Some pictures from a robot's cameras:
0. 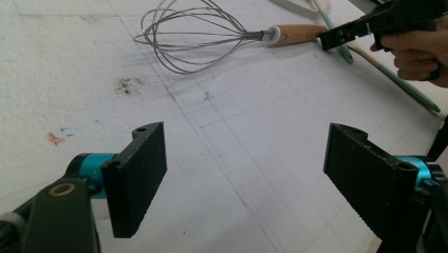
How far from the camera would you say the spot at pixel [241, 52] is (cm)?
23.3
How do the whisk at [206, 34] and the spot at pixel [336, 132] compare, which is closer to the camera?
spot at pixel [336, 132]
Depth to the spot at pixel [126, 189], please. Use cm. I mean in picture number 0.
6.1
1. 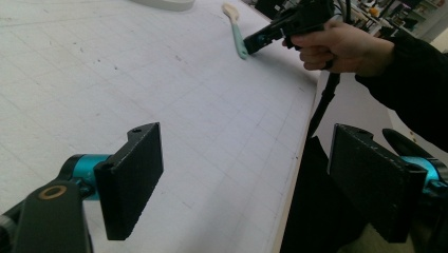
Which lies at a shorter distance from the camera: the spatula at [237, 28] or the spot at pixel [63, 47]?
spot at pixel [63, 47]
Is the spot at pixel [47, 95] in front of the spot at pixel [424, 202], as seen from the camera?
no
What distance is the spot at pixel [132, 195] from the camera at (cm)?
7.2
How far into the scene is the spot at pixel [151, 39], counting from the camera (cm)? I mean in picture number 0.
19.0
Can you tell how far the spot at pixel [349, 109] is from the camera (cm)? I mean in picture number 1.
207.4
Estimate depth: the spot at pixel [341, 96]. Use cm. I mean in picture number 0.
26.0
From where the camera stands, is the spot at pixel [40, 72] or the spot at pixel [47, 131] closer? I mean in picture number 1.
spot at pixel [47, 131]
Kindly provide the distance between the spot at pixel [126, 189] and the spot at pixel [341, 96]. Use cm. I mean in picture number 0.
26.1
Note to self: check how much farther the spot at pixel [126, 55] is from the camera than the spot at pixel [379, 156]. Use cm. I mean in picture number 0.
9.7
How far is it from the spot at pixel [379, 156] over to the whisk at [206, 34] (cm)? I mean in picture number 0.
19.9
